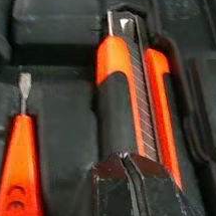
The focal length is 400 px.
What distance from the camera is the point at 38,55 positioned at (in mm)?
158

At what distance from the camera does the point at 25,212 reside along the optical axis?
0.113 meters

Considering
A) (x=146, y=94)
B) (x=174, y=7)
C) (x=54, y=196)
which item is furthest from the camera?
(x=174, y=7)

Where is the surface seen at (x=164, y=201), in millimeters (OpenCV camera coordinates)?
(10, 17, 70)

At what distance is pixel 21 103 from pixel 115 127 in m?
0.034

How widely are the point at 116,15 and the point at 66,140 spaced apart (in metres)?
0.063

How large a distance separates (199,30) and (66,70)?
5.4 cm

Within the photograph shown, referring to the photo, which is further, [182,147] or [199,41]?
[199,41]

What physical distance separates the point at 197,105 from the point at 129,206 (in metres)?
0.079

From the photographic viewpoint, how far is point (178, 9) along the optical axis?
0.546ft

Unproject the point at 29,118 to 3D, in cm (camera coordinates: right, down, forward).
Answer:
(-2.6, 0.4, 13.2)

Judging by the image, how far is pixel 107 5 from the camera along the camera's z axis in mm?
169

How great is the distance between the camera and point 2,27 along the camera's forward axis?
5.99 inches

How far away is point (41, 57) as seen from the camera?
0.520 feet

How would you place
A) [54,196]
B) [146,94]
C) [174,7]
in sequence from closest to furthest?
[54,196] < [146,94] < [174,7]

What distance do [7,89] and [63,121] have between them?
0.023 metres

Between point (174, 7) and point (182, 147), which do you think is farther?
point (174, 7)

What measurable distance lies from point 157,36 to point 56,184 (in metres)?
0.074

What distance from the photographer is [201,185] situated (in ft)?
0.426

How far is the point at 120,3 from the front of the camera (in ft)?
0.558

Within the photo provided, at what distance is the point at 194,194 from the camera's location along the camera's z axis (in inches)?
5.00

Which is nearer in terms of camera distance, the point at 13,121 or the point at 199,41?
the point at 13,121

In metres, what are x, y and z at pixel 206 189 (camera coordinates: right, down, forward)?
(0.032, 0.027, 0.128)
